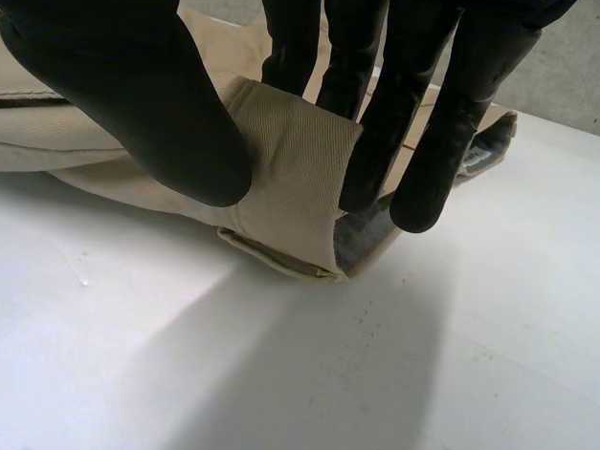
[request] depth from camera for the point at x=367, y=382
[reply] 13.7 cm
[request] Give me the range from the camera to the point at x=363, y=385.
[reply] 13.5 cm
[request] Along the viewing direction, how far away is the point at x=504, y=346?
[reply] 16.1 cm
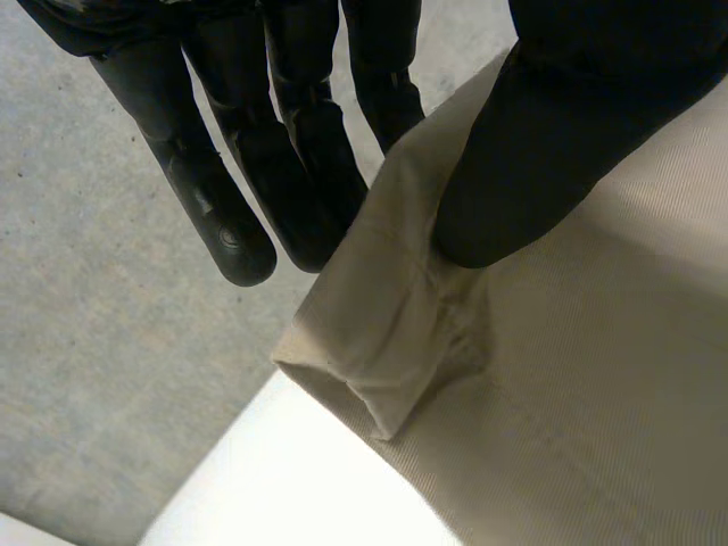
[request] depth from camera for the point at x=59, y=476
[reply] 53.6 cm
[request] Give me the range from the camera to the point at x=6, y=324.
[reply] 49.6 cm
[request] Along the viewing direction, how far away is the point at x=2, y=205?
[reply] 48.0 cm
